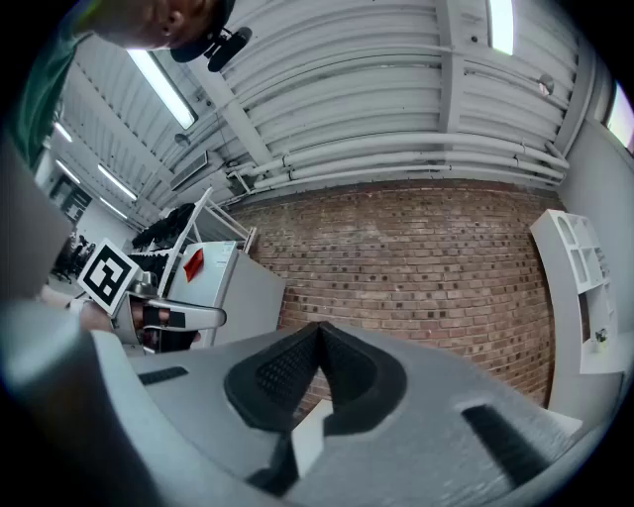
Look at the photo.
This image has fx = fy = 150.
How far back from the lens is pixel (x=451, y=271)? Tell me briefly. Approximately 0.79 m.
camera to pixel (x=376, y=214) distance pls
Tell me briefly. 1.19 m from the camera.
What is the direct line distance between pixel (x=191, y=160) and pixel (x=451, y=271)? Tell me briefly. Estimated: 3.34 m.
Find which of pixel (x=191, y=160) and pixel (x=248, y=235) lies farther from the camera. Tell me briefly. Pixel (x=191, y=160) lies farther out.
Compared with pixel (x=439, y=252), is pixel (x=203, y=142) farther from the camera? Yes
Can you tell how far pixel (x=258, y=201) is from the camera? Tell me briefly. It's roughly 1.87 m from the lens.
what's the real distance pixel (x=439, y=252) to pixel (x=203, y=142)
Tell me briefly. Just about 2.84 m.
